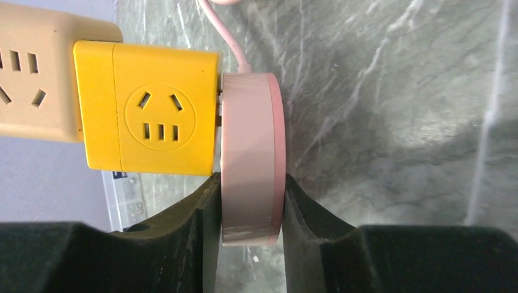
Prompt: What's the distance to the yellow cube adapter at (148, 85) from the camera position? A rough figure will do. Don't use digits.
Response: eleven centimetres

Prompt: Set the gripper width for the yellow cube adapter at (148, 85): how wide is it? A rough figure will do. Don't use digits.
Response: six centimetres

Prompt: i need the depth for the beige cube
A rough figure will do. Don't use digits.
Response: eleven centimetres

